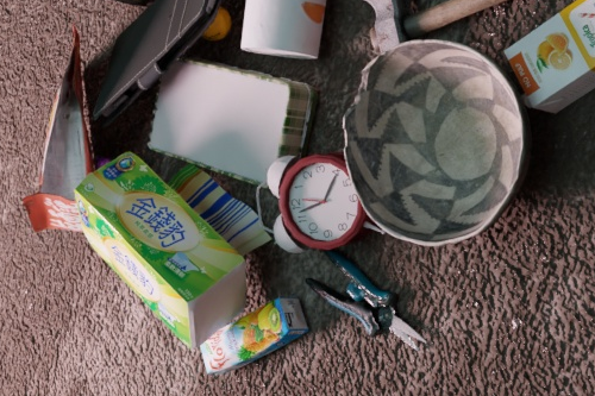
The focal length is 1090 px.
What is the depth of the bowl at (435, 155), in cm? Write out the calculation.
Endpoints: (431, 39), (431, 247)
Real size ≈ 18.2 cm
Size in pixels = 247 - 39 = 208 px
Distance from the camera = focal length · real size / size in pixels = 1090 · 18.2 / 208 = 95.4 cm
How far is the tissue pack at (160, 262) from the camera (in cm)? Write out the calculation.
Endpoints: (87, 174), (233, 319)
Real size ≈ 21.7 cm
Size in pixels = √((233 - 87)² + (319 - 174)²) = 206 px
Distance from the camera = focal length · real size / size in pixels = 1090 · 21.7 / 206 = 114.8 cm
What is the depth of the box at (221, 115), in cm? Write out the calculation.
Endpoints: (155, 104), (305, 139)
Real size ≈ 16.6 cm
Size in pixels = √((305 - 155)² + (139 - 104)²) = 154 px
Distance from the camera = focal length · real size / size in pixels = 1090 · 16.6 / 154 = 117.5 cm
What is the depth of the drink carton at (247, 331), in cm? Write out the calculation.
Endpoints: (203, 362), (303, 310)
Real size ≈ 11.6 cm
Size in pixels = √((303 - 203)² + (362 - 310)²) = 113 px
Distance from the camera = focal length · real size / size in pixels = 1090 · 11.6 / 113 = 111.9 cm
